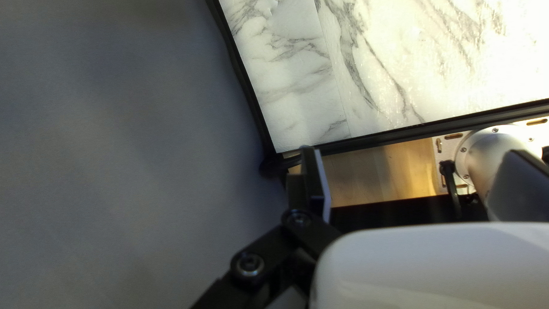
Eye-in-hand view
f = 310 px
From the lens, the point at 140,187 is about 35.6 cm away.
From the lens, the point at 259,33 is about 54.0 cm away.
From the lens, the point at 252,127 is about 63.4 cm away.
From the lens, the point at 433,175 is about 58.6 cm away.
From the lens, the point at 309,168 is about 12.2 cm away.
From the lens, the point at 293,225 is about 9.9 cm away.
